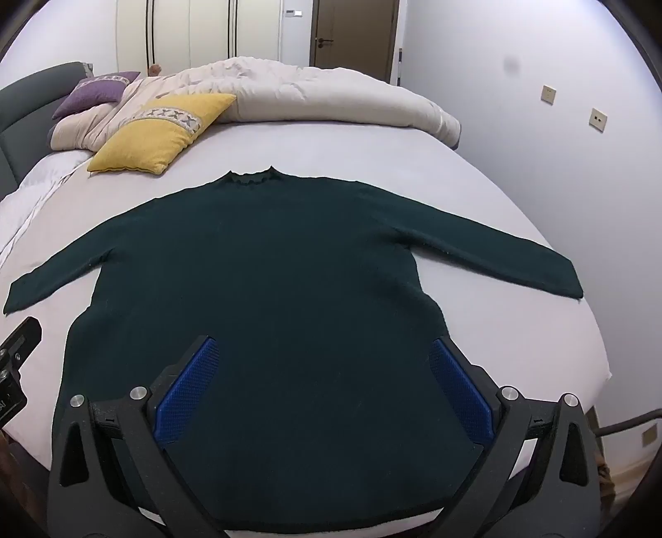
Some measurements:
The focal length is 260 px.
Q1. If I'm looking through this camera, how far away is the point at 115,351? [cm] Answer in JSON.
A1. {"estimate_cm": 25.9}

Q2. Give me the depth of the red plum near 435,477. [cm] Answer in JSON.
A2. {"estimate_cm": null}

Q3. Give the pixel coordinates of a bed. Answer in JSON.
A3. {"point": [475, 182]}

